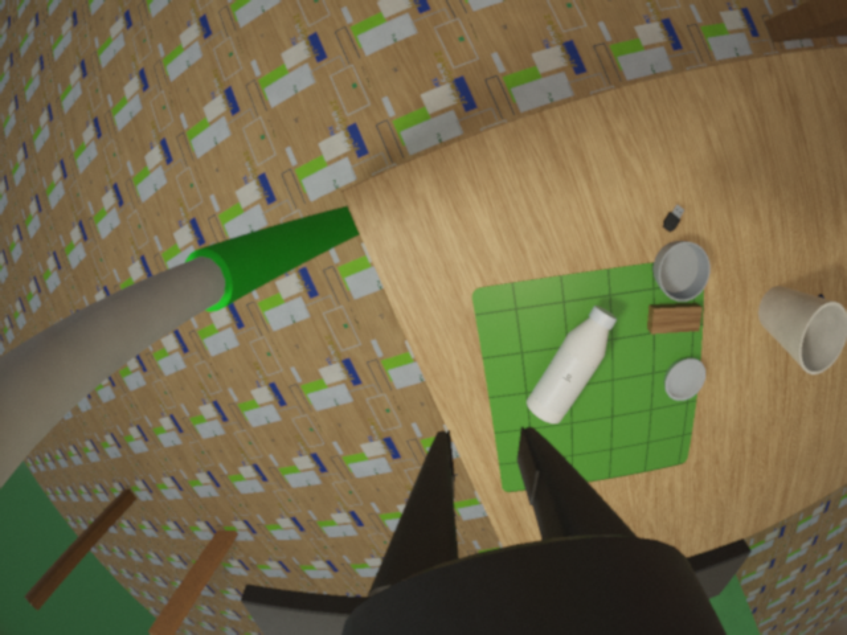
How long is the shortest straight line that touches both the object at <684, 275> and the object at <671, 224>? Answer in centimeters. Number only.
1.1
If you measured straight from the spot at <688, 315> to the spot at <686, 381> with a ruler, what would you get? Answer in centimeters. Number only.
10.2
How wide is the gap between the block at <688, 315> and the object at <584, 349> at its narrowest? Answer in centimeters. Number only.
5.1
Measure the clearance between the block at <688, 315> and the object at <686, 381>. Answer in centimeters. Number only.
4.1
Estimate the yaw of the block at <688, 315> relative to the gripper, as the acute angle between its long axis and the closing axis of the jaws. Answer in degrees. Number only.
5
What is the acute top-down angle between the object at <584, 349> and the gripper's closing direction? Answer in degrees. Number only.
66
